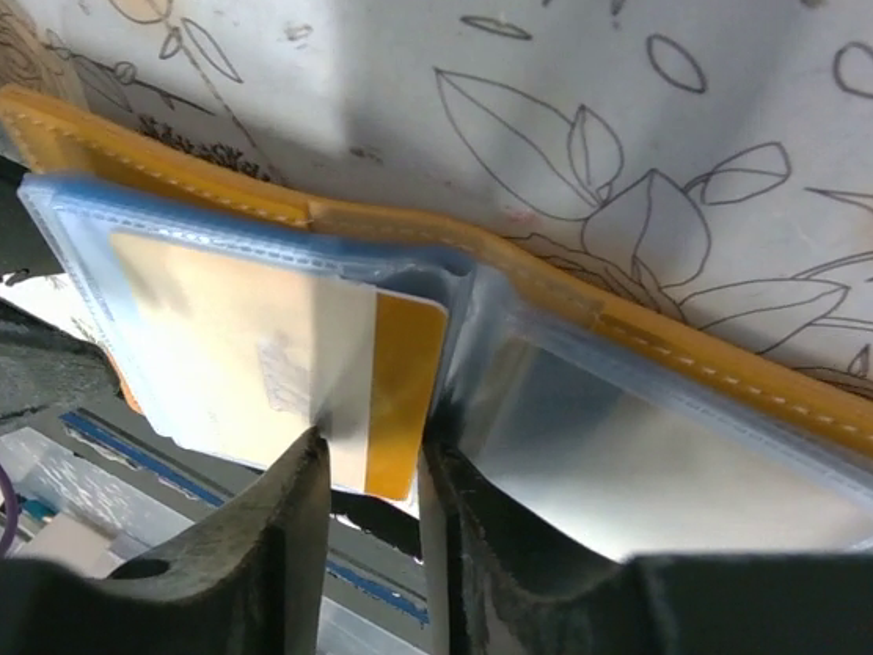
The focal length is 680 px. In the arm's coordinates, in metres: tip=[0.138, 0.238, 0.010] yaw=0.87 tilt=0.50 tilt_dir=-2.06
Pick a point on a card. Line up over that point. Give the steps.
Card: pixel (237, 347)
Going straight down, the gripper lands at: (373, 438)
Error right in the image ≈ -0.024 m
Error up in the image ≈ 0.031 m
Image right, in the arm's axes = (cos(yaw), sin(yaw)) = (cos(0.87), sin(0.87)) = (0.645, 0.764)
Image up, in the arm's axes = (-sin(yaw), cos(yaw)) = (-0.764, 0.645)
Move = error right × image right + error up × image up = -0.024 × (0.645, 0.764) + 0.031 × (-0.764, 0.645) = (-0.039, 0.002) m
Target = tip + move = (0.138, 0.238) + (-0.039, 0.002) = (0.099, 0.240) m
Length of the move = √((-0.039)² + 0.002²) = 0.039 m
Lined up to begin with (within 0.02 m)? 0.039 ≥ 0.02, so no
